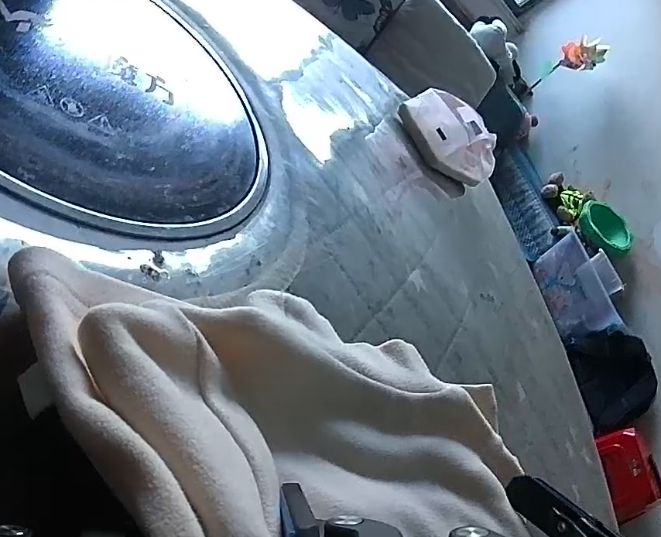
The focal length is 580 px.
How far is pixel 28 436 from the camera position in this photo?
0.426 feet

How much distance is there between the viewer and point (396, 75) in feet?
6.806

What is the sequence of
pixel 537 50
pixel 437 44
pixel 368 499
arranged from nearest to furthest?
1. pixel 368 499
2. pixel 437 44
3. pixel 537 50

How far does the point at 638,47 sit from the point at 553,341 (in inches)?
102.18

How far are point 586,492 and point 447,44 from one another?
1.979 metres

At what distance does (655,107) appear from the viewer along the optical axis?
2326mm

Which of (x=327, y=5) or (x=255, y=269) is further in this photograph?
(x=327, y=5)

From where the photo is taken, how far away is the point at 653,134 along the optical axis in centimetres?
230.4

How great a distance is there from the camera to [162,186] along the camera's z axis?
0.237 m

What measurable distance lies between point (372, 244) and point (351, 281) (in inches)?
2.30

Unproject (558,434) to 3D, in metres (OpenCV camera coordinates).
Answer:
(0.212, 0.142, 0.478)

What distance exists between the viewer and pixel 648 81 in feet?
7.847

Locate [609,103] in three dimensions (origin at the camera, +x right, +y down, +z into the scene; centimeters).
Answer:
(139.2, -84.7, 251.7)

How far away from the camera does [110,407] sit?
0.370ft

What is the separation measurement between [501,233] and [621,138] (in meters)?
2.177

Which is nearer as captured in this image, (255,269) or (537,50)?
(255,269)

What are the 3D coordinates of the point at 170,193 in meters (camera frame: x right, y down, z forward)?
(-0.068, -0.033, 0.239)

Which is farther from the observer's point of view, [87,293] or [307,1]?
[307,1]

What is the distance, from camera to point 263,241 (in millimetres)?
268

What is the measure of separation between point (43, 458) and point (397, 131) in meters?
0.506

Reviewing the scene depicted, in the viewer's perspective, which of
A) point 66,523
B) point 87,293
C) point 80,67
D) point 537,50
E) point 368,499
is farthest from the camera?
point 537,50

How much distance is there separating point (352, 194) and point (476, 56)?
2.100 metres

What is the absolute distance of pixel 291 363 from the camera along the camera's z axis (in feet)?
0.607
